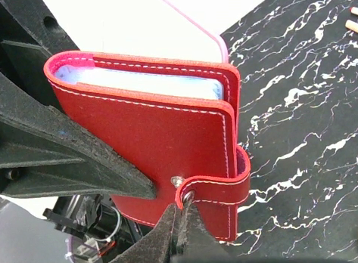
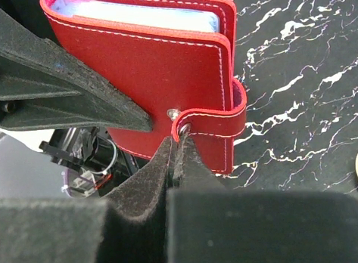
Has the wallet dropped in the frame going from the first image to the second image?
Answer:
no
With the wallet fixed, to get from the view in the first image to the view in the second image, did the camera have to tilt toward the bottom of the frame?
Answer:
yes
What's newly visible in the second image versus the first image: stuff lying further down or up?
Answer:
down
